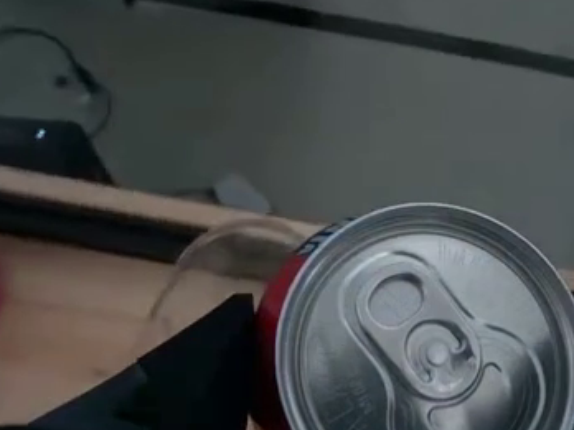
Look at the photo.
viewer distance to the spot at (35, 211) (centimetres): 32.4
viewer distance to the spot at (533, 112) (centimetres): 136.8
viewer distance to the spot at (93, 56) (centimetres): 143.9
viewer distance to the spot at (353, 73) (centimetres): 142.1
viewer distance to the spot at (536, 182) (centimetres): 127.6
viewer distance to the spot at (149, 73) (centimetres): 141.7
